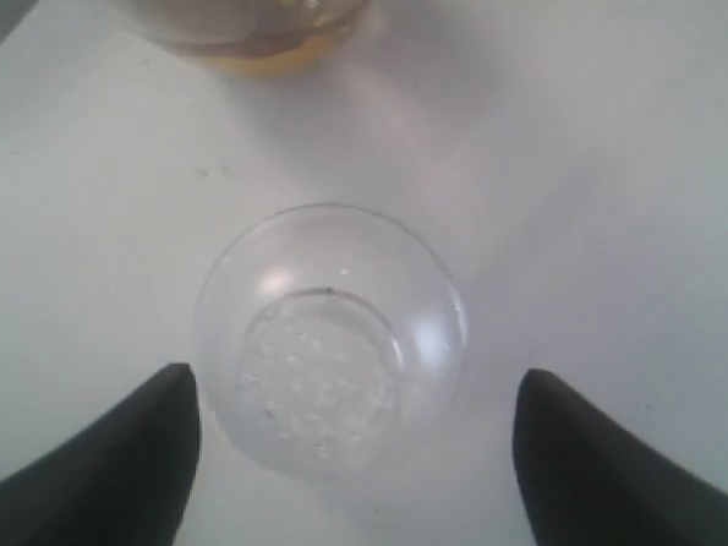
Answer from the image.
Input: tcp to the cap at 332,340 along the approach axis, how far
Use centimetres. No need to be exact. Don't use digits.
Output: Nine centimetres
